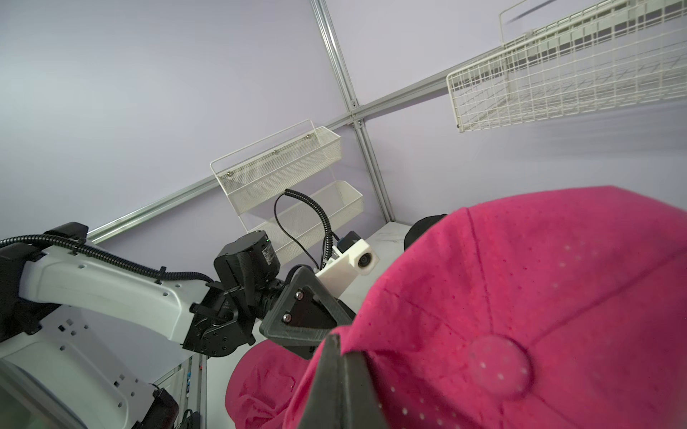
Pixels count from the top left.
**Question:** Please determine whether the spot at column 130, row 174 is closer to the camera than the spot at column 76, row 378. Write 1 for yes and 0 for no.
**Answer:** 0

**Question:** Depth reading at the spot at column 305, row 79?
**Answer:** 743 mm

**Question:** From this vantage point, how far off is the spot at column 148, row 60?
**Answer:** 568 mm

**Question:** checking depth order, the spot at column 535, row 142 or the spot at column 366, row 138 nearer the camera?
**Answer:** the spot at column 535, row 142

